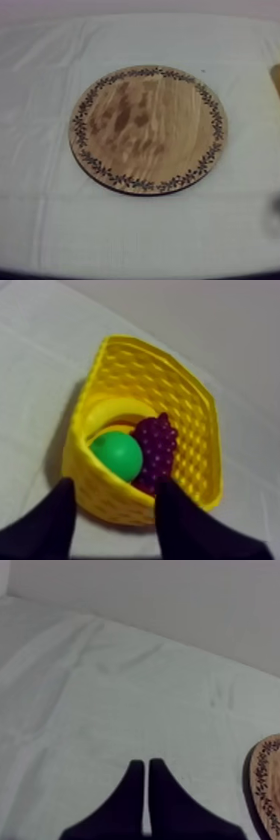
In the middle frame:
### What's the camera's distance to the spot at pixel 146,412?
roughly 40.4 cm

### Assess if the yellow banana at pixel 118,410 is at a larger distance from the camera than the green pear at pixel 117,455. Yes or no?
yes

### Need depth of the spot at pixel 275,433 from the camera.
roughly 67.8 cm

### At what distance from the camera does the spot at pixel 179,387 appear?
roughly 40.5 cm

